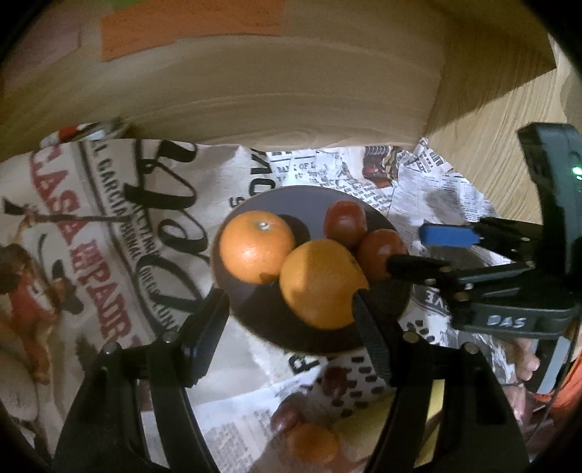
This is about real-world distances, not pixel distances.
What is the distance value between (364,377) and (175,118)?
32.6cm

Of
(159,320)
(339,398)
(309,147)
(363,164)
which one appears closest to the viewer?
(339,398)

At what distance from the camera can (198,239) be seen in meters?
0.225

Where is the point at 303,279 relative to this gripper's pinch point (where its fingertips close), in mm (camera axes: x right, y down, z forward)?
(8, -6, 12)

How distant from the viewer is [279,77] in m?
0.225

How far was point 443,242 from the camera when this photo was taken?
0.549ft

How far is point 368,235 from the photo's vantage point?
0.196m

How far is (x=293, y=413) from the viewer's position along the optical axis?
117mm

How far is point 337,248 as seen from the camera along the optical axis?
0.153m

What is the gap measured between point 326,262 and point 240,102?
0.711 feet

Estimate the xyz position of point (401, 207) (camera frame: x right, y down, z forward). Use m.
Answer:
(0.166, -0.042, 0.307)

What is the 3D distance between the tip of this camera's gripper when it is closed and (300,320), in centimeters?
5.3

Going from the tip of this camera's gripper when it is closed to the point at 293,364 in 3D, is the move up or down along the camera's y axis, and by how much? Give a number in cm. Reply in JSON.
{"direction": "down", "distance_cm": 6.6}

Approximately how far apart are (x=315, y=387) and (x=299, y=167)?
0.925ft

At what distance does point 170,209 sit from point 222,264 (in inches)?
3.14

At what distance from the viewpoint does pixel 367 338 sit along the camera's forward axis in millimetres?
90

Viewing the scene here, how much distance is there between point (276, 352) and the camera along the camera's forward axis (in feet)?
0.524

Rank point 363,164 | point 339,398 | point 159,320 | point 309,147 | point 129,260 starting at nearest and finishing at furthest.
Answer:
1. point 339,398
2. point 159,320
3. point 129,260
4. point 309,147
5. point 363,164

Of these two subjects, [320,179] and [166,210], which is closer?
[166,210]

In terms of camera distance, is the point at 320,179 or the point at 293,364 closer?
the point at 293,364

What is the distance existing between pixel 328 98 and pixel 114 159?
0.270m

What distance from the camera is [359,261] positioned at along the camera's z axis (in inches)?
7.76

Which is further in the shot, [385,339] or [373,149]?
[373,149]

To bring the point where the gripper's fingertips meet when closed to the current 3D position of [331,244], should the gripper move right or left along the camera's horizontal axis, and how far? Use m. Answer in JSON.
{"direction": "right", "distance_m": 0.028}

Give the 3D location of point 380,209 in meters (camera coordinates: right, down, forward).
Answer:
(0.126, -0.036, 0.300)

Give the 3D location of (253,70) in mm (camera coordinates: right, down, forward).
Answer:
(-44, -192, 207)

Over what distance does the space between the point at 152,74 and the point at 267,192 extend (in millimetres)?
201
